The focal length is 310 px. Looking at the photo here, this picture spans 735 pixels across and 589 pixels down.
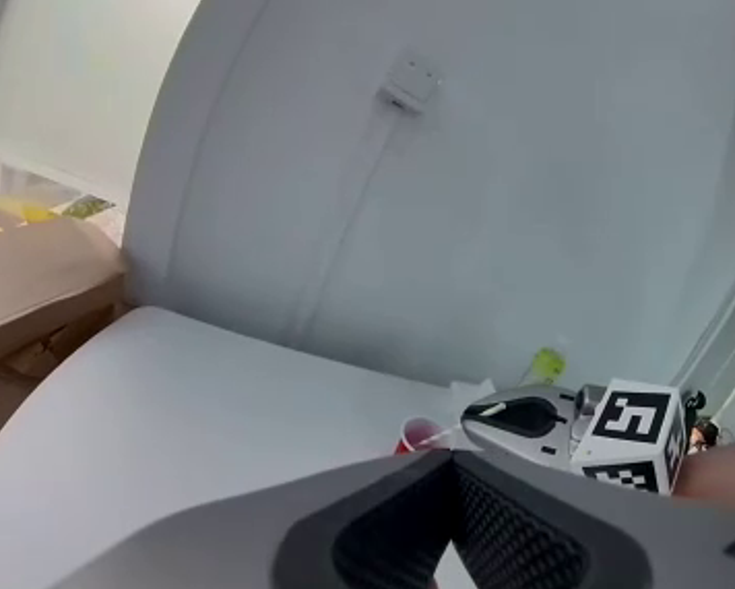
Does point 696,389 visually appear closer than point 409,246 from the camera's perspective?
No

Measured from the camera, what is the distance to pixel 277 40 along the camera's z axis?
421 mm

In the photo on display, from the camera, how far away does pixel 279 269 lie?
0.587 m

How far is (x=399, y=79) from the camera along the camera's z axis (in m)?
0.462

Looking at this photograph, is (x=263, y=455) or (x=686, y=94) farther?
(x=686, y=94)

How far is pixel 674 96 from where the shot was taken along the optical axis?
50.6cm

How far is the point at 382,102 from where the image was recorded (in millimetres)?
487

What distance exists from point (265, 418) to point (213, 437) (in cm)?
7.2

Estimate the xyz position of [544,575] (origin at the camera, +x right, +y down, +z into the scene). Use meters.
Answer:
(0.038, 0.070, 0.051)

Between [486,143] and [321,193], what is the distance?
12.72 inches

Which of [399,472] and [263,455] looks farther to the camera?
[263,455]

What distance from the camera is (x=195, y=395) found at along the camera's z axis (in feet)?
1.275

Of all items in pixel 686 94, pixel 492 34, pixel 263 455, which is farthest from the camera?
pixel 686 94

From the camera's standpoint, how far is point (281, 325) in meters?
0.635

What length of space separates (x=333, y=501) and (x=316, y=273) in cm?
54.3

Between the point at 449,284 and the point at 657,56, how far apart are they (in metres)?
0.820

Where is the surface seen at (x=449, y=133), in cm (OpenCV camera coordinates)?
(13.7, -29.7, 52.2)

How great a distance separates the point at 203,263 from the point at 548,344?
0.874 m

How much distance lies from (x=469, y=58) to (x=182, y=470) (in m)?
0.726

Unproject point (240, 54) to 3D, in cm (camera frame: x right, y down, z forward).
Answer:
(-21.3, -36.3, 42.2)

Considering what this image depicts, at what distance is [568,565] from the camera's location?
45mm

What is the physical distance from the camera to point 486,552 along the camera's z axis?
0.075 m

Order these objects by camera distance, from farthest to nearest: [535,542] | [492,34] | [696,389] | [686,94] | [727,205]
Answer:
[696,389] > [727,205] > [686,94] > [492,34] > [535,542]
